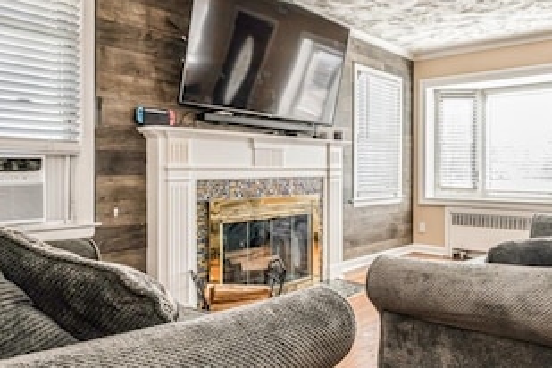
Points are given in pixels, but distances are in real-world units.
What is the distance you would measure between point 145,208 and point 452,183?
3635 millimetres

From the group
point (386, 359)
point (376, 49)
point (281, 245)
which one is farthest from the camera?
point (376, 49)

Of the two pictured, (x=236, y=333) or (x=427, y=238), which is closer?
(x=236, y=333)

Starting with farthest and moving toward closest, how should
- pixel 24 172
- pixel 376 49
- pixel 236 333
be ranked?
1. pixel 376 49
2. pixel 24 172
3. pixel 236 333

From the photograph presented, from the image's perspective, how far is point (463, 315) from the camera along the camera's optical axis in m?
1.70

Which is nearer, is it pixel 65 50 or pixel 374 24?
pixel 65 50

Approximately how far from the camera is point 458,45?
5.16 metres

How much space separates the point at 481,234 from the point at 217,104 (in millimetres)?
3268

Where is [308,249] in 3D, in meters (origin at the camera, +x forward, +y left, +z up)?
(4.25, -0.30, -0.54)

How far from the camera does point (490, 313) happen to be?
5.35 ft

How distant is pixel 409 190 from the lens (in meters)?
5.77

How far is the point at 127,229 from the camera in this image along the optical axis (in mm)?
3279

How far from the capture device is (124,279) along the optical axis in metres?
1.14

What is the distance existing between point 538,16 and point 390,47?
1636 mm

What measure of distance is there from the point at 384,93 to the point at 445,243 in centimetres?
184

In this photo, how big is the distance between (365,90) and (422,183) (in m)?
1.39

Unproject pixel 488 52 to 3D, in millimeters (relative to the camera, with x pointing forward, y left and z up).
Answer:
(5056, -2318, 1434)

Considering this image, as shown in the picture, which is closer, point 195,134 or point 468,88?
point 195,134

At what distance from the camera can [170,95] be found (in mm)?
3480

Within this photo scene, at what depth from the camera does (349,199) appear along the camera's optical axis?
4.95m

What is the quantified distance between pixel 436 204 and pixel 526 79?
5.62ft

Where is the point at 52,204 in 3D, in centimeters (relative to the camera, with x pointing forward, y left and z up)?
(302, 118, -10)

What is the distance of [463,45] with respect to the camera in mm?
5135
